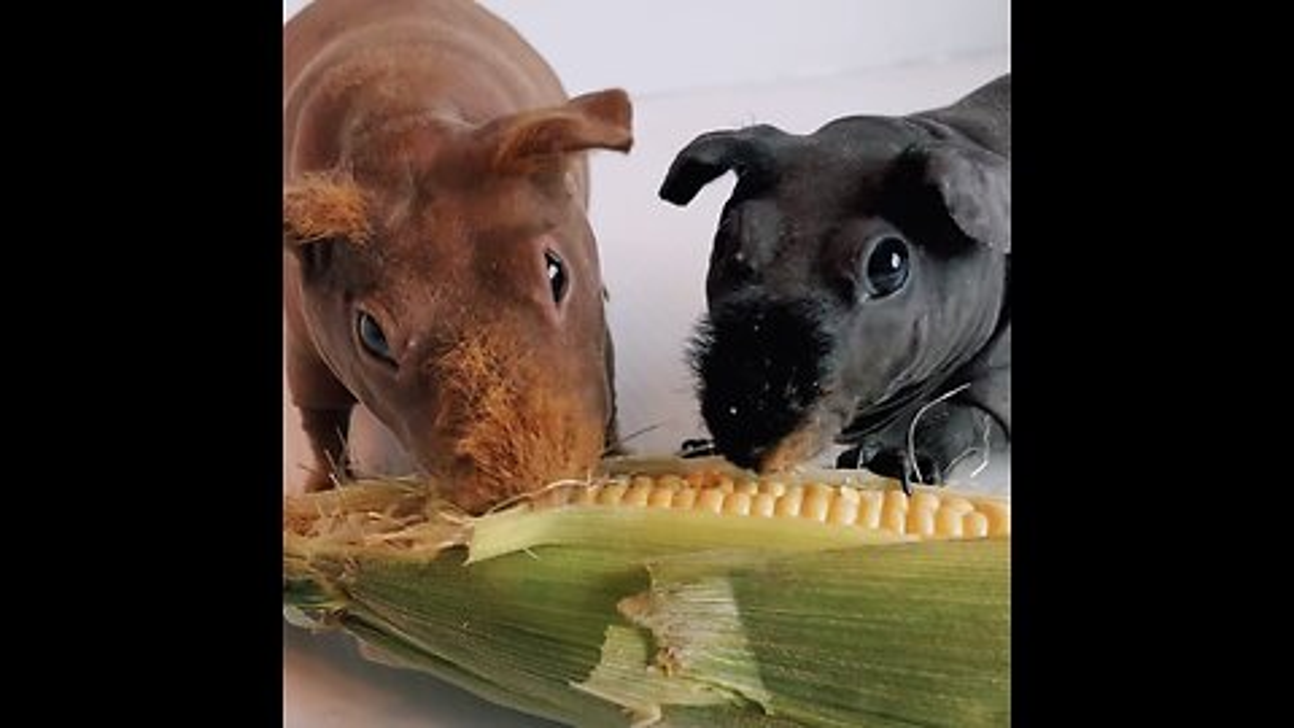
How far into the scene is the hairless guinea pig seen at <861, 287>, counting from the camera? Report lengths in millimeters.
411 mm
